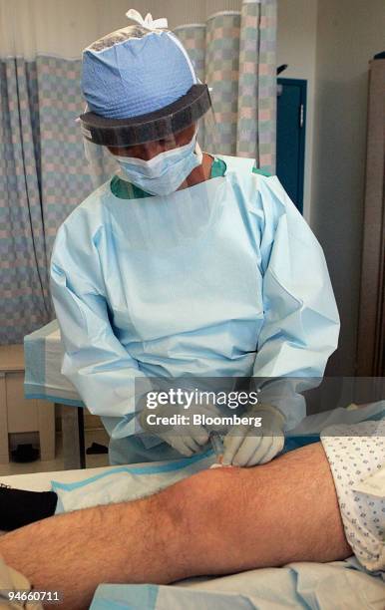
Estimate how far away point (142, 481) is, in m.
1.116
